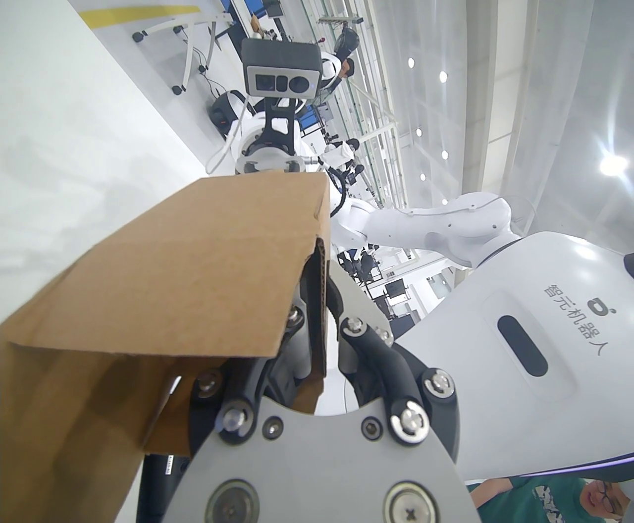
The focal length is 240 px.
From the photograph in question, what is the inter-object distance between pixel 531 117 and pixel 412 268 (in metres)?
3.632

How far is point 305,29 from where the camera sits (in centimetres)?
437.7

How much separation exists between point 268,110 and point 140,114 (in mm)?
320

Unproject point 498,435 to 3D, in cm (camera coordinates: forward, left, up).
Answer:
(24.2, -19.1, -19.1)

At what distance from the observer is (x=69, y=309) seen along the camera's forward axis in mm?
67

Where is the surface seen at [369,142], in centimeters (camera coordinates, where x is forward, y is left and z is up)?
(596.4, -116.9, 302.7)

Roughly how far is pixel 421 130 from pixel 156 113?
655.6 centimetres

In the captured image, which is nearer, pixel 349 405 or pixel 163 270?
pixel 163 270

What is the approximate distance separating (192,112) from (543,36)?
4691mm

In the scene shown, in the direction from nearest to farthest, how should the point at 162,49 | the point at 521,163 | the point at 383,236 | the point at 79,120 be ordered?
1. the point at 79,120
2. the point at 383,236
3. the point at 162,49
4. the point at 521,163

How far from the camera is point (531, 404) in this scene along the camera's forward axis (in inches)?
8.85

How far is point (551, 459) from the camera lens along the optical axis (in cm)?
21.1

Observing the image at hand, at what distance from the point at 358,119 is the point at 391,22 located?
1910mm

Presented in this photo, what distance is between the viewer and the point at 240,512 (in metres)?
0.044

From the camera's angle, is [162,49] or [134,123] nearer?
[134,123]

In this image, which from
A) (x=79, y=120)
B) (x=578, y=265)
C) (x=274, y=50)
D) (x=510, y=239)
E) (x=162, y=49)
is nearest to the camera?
(x=274, y=50)

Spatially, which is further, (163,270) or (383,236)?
(383,236)

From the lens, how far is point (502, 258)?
314 millimetres

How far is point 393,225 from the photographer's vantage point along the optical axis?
49.3cm

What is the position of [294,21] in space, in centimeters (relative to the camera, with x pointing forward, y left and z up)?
(429.3, 55.7, 464.0)

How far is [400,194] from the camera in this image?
6299mm

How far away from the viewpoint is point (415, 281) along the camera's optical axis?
19.420ft

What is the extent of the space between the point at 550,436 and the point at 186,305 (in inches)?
13.40
